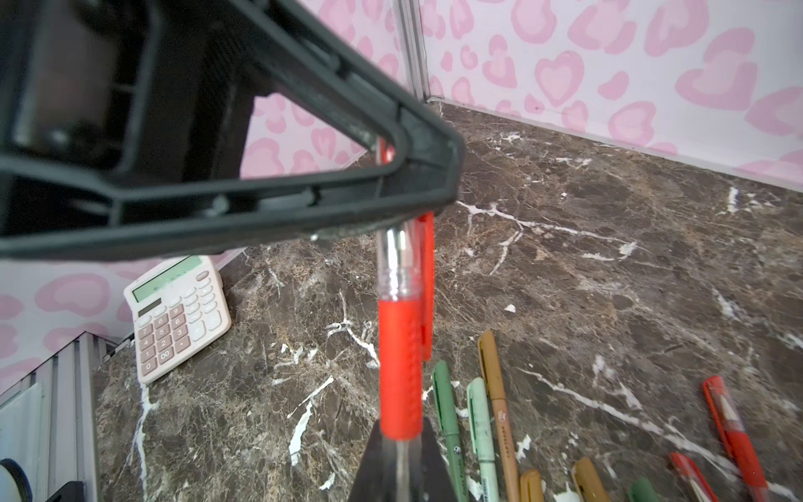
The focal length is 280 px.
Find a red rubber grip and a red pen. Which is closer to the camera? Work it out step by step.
Red rubber grip: at (402, 427), depth: about 6.8 cm
Red pen: at (729, 426), depth: about 20.4 cm
Comparison: 6.8 < 20.4
Closer to the camera: red rubber grip
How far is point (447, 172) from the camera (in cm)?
6.2
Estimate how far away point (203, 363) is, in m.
0.349
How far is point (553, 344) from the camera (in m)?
0.269
